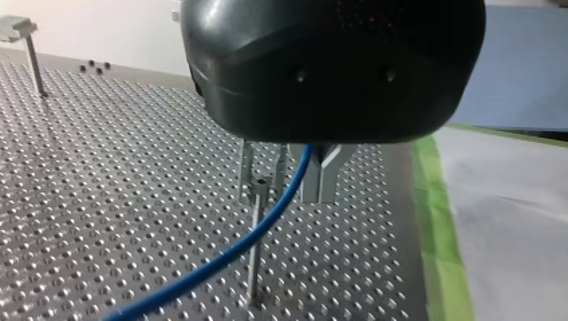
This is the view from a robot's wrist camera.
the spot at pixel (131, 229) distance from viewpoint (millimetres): 402
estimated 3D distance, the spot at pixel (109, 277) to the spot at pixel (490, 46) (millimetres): 907
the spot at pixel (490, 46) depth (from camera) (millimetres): 913
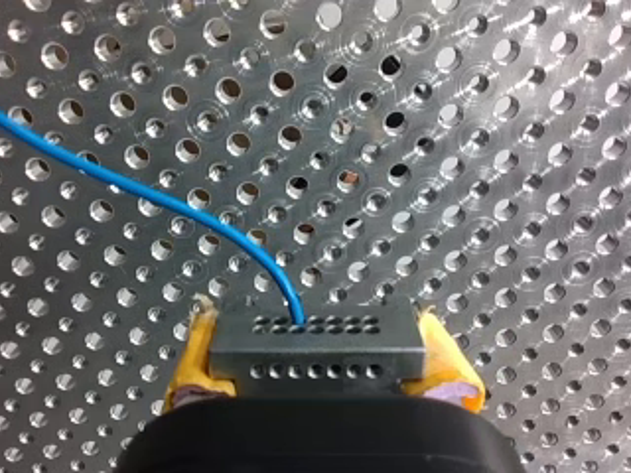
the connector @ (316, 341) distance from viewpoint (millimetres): 119
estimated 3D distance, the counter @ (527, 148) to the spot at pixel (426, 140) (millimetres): 38
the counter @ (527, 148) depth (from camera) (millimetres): 229
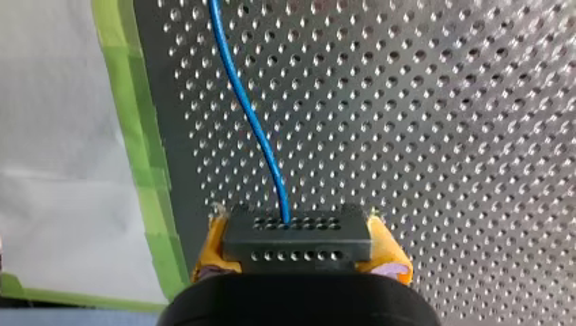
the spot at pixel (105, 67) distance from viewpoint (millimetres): 390
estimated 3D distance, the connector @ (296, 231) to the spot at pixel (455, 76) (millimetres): 268
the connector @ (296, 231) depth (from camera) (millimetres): 117
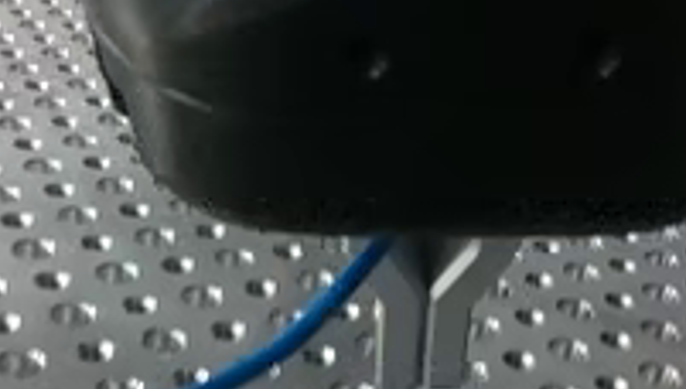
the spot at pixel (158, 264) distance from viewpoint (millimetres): 236
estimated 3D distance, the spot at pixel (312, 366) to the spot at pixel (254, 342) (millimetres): 14
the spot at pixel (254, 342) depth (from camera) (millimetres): 212
